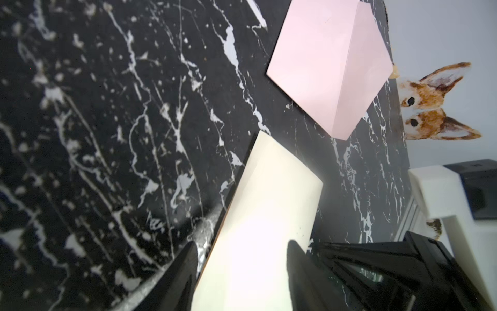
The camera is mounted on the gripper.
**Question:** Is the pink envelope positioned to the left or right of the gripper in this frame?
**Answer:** right

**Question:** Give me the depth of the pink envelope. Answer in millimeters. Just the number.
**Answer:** 208

